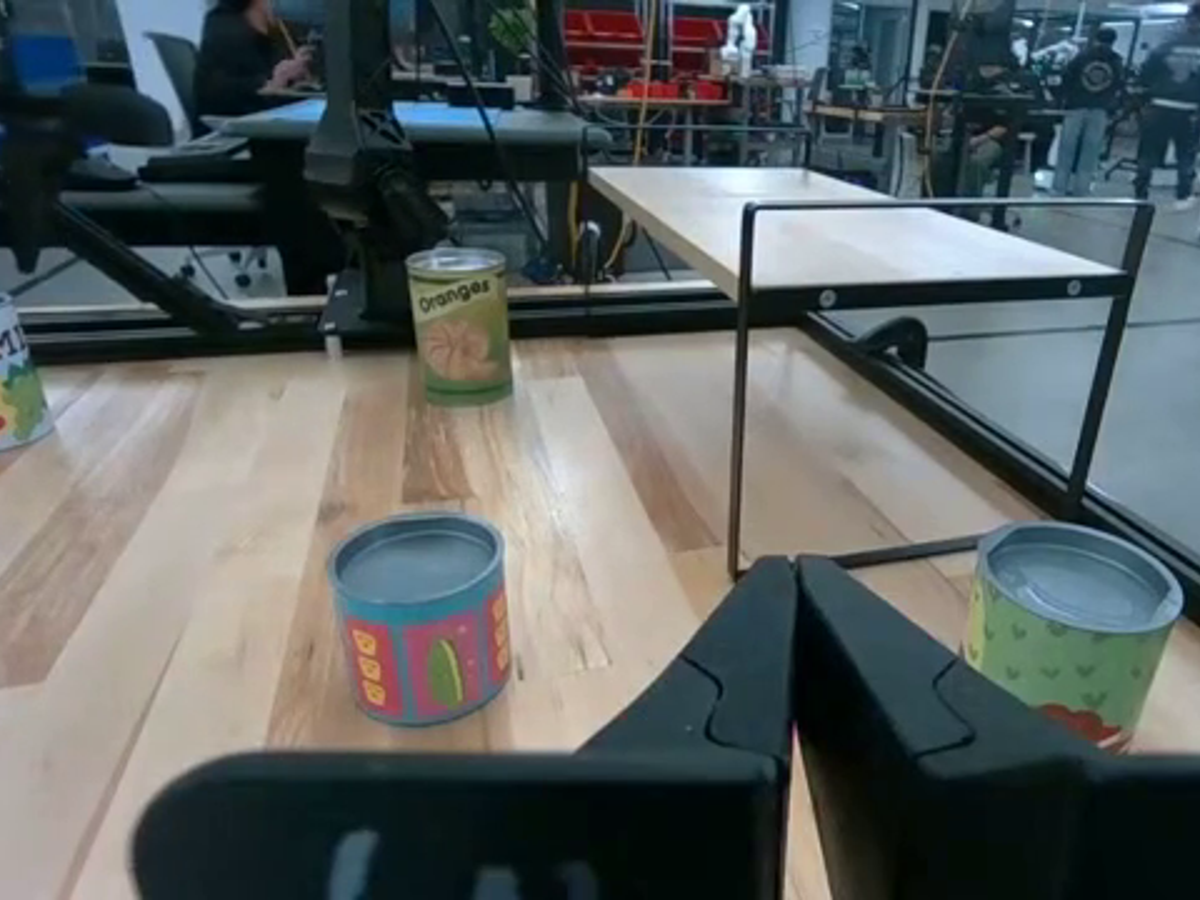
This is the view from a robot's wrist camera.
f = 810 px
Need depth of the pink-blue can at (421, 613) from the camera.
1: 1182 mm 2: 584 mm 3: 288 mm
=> 3
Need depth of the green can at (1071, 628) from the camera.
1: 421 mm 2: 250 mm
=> 2
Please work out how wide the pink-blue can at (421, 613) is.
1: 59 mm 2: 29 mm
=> 1
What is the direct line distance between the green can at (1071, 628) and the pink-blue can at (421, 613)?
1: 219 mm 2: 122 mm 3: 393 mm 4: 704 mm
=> 1
